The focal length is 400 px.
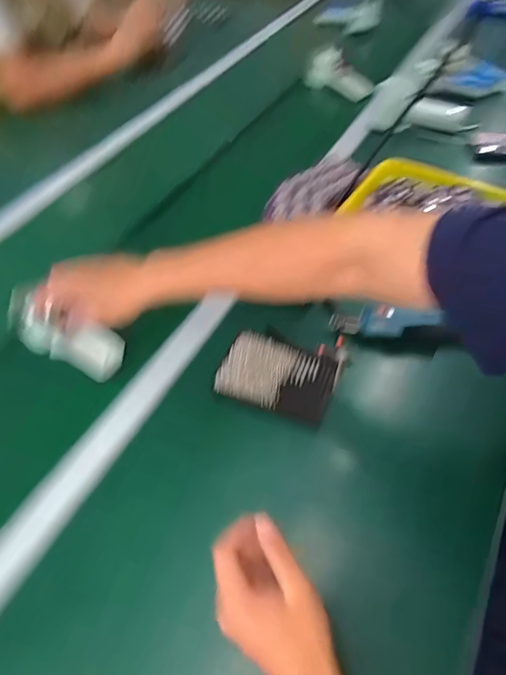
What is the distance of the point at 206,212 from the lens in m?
1.26

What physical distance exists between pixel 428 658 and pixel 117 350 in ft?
1.68

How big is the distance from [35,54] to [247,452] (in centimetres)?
127.9

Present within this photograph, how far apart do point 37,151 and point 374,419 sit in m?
1.24

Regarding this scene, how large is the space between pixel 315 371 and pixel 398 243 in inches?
7.74

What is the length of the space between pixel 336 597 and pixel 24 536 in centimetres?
37.3

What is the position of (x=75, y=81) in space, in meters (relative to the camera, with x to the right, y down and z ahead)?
(-0.412, -0.594, 1.027)

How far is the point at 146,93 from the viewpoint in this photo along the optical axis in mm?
1104

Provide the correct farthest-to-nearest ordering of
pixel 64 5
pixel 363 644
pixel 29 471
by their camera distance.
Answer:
pixel 64 5 > pixel 29 471 > pixel 363 644

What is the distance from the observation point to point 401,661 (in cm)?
40.7

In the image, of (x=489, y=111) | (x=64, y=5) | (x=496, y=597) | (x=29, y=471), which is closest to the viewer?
(x=496, y=597)

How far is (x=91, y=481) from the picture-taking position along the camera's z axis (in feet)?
1.60

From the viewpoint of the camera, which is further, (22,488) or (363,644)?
(22,488)

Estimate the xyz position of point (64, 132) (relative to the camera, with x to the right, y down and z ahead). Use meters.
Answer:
(-0.518, -0.561, 1.198)

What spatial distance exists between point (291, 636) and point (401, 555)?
0.26 metres

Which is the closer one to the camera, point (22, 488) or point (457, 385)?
point (457, 385)

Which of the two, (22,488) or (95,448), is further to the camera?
(22,488)

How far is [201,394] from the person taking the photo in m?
0.53

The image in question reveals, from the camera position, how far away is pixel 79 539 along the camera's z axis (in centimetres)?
45.6

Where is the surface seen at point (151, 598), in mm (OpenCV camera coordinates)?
(-117, 303, 439)

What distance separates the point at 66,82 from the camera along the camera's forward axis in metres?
1.03

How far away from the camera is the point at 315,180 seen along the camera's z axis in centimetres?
66.7

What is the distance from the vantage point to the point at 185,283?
0.45 meters
